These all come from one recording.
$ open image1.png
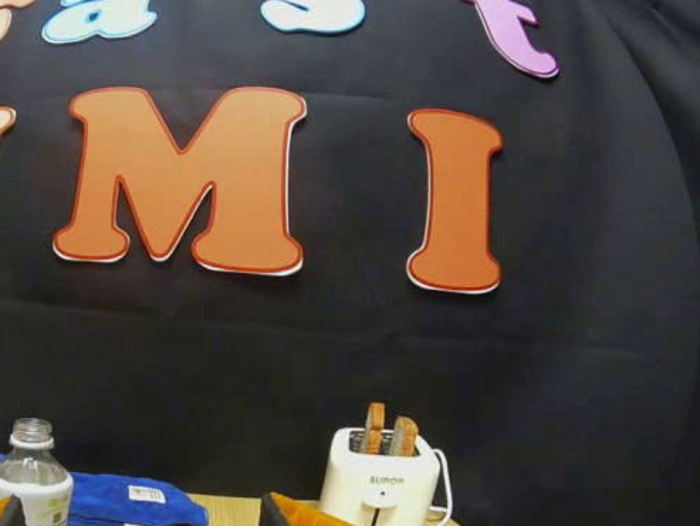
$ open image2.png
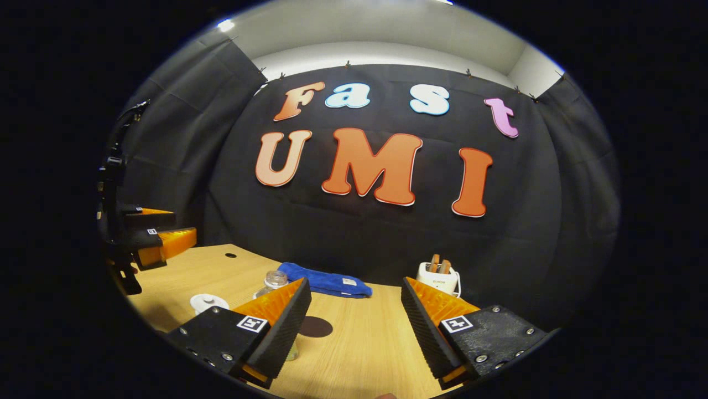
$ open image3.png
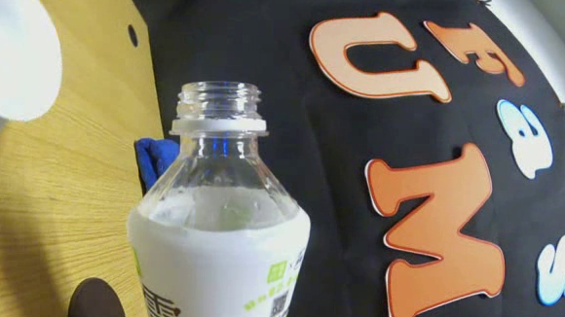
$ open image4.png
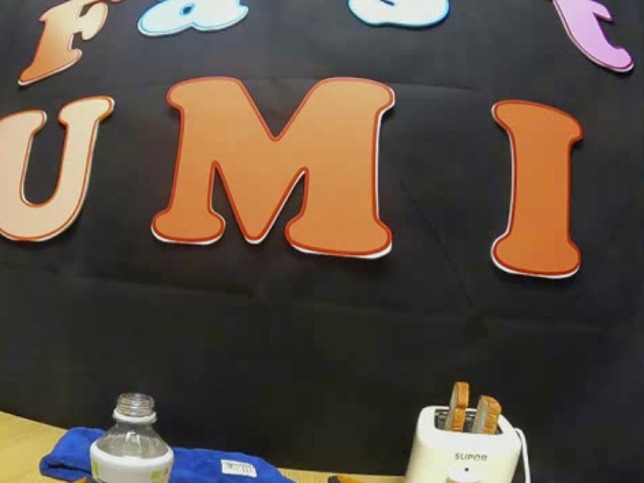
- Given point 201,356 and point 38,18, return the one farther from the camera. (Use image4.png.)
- For point 201,356 versus point 38,18, the deeper object is point 38,18.
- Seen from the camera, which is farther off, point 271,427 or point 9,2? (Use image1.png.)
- Of the two, point 271,427 and point 9,2, the farther is point 9,2.
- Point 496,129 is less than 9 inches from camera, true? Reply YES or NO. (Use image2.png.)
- NO.
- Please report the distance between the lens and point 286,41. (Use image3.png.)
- The picture puts point 286,41 at a depth of 26.2 inches.
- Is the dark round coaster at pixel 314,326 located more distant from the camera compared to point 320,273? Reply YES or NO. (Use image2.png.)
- NO.
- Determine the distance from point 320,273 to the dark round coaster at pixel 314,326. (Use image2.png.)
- A string stretched from point 320,273 to the dark round coaster at pixel 314,326 would measure 12.2 inches.
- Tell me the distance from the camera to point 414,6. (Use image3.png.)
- Point 414,6 lies at roughly 31.0 inches from the camera.
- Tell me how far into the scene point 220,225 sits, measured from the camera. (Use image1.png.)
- The range from the camera to point 220,225 is 23.1 inches.
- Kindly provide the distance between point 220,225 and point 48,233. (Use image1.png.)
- Measured point to point, point 220,225 and point 48,233 are 10.1 inches apart.
